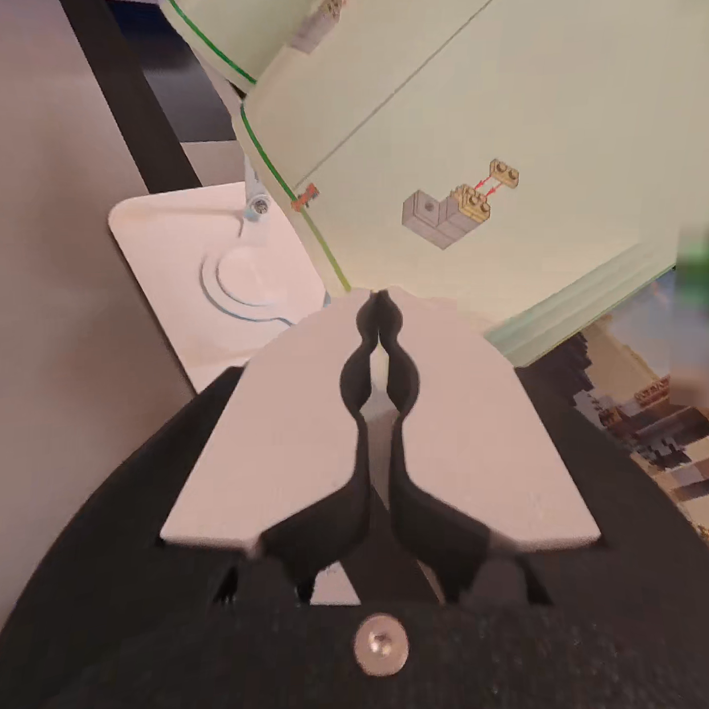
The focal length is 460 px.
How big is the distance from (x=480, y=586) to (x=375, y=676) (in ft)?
0.05

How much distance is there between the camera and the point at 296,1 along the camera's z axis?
0.21 metres

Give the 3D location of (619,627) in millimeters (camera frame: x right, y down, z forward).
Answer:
(32, 32, 55)

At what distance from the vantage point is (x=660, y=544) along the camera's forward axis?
0.06 meters

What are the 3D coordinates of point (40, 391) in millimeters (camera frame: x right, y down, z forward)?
(-198, 21, 308)

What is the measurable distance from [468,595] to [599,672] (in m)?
0.01

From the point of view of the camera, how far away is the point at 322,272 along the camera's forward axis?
19.8 cm

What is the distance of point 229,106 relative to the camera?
0.24 meters

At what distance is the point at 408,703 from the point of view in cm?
4.8

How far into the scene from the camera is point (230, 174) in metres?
0.46

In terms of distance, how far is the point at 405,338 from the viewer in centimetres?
10.3

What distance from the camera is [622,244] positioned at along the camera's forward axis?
15.0 centimetres

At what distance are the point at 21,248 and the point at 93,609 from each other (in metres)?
0.38

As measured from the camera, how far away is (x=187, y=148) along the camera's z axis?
45.5 cm

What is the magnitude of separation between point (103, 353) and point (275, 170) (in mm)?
212

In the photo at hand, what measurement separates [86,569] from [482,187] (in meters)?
0.16

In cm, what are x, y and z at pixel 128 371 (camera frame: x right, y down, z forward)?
(-15.5, 0.9, 33.1)
